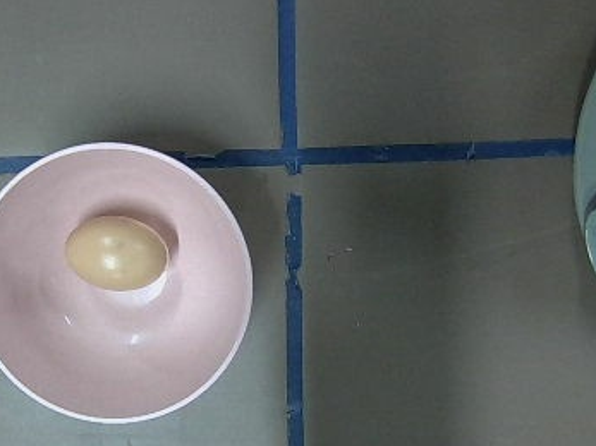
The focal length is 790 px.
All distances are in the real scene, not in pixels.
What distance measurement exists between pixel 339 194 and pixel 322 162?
0.022m

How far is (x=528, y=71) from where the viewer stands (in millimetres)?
479

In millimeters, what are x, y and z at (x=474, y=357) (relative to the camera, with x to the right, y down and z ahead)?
(108, 83, 494)

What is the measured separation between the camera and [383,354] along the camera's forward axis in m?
0.491

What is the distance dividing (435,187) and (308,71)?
0.332 ft

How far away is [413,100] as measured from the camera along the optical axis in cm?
47.7

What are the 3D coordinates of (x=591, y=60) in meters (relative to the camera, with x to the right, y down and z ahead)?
(0.166, -0.091, 0.481)

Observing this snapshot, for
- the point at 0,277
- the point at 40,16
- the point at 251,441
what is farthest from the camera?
the point at 251,441

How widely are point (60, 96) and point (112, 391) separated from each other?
0.175 m

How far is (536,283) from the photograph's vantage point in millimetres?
492

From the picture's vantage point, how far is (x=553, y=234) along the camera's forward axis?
0.490 m

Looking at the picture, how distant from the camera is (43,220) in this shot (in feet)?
1.453

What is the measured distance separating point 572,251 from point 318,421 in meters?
0.184

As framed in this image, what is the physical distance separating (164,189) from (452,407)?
0.732 ft

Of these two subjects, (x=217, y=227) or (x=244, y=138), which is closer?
(x=217, y=227)

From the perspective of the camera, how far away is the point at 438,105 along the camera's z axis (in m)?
0.478

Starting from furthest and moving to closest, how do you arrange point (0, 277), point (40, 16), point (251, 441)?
point (251, 441) > point (40, 16) > point (0, 277)

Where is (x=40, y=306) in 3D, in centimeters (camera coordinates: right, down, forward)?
(-15.1, 4.8, 45.4)

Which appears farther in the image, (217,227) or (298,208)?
(298,208)

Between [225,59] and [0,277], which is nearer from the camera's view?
[0,277]

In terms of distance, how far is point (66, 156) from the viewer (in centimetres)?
40.6

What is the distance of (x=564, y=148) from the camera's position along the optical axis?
485 millimetres
